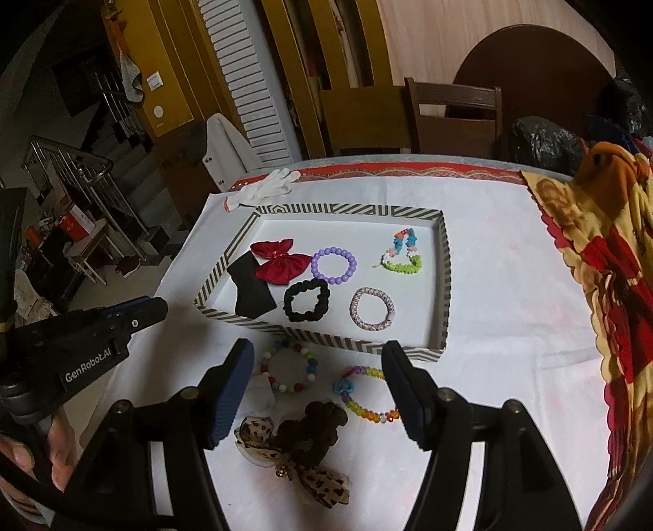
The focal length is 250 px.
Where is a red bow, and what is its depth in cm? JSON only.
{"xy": [284, 266], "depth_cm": 34.9}
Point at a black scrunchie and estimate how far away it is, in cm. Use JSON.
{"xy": [309, 284], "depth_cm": 33.5}
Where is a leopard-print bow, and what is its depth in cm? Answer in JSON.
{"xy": [327, 487], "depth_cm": 15.9}
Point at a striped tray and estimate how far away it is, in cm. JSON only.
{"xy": [409, 213], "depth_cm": 35.8}
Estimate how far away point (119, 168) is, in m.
2.045
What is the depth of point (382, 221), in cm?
38.7
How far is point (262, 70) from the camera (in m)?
0.759
